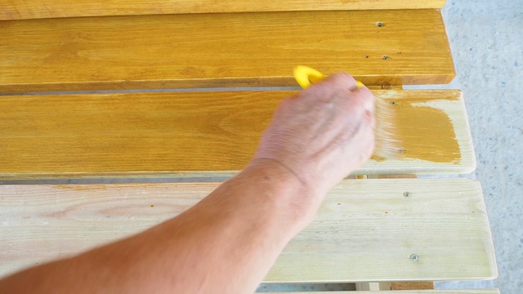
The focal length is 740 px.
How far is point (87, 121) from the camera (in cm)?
96.6
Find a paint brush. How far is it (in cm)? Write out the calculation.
Pixel: (381, 116)
Edge pixels: (297, 65), (401, 149)
Size in the image = √((401 - 297)² + (149 - 65)²) = 134 px
Actual size ≈ 16.0 cm
Distance = focal length · actual size / size in the image = 740 · 16.0 / 134 = 88.4 cm
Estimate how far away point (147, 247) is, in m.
0.627
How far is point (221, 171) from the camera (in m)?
0.927
